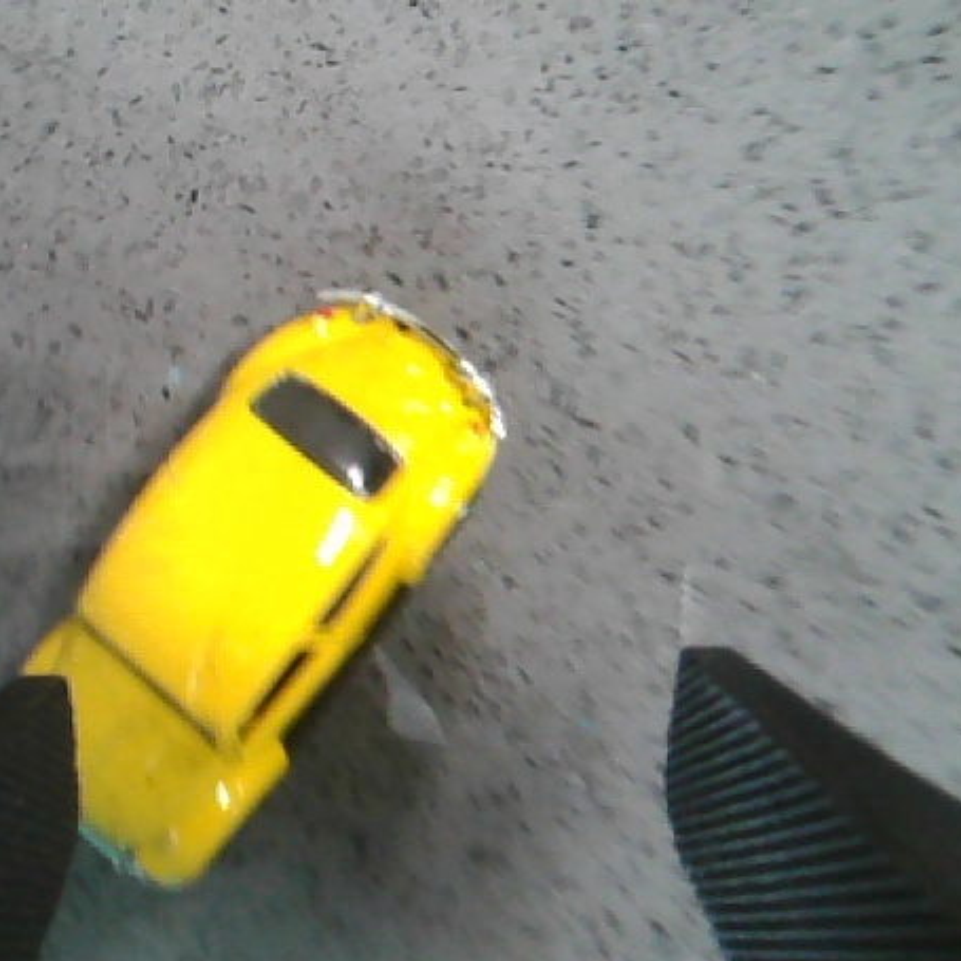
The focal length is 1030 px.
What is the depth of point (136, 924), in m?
0.21
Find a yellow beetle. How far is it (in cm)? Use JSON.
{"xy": [311, 497], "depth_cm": 17.1}
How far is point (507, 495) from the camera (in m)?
0.19
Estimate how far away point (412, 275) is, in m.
0.20
